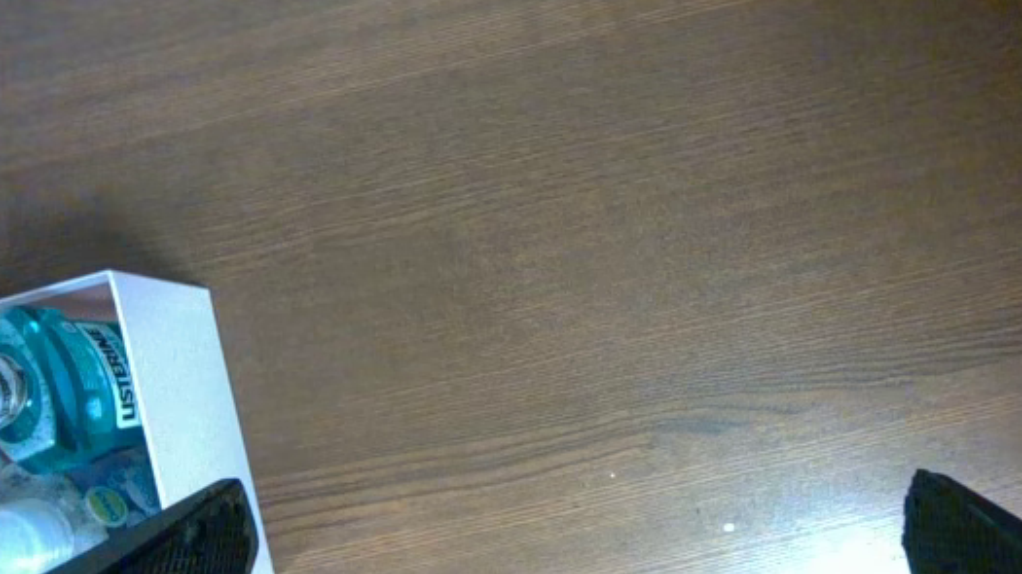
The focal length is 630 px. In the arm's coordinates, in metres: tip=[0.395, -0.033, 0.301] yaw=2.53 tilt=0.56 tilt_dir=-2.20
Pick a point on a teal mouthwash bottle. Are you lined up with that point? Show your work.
Teal mouthwash bottle: at (37, 390)
Going straight down, the gripper lands at: (554, 403)
Error right in the image: about -0.229 m
Error up in the image: about 0.011 m
Image right, in the arm's axes = (cos(yaw), sin(yaw)) = (cos(2.53), sin(2.53)) = (-0.819, 0.574)
Image up, in the arm's axes = (-sin(yaw), cos(yaw)) = (-0.574, -0.819)
Move = error right * image right + error up * image up = -0.229 * (-0.819, 0.574) + 0.011 * (-0.574, -0.819) = (0.181, -0.140) m
Target = tip + move = (0.395, -0.033) + (0.181, -0.140) = (0.576, -0.173) m
Distance to move = sqrt(0.181^2 + (-0.140)^2) = 0.229 m
Lined up (within 0.02 m)? 0.229 >= 0.02, so no
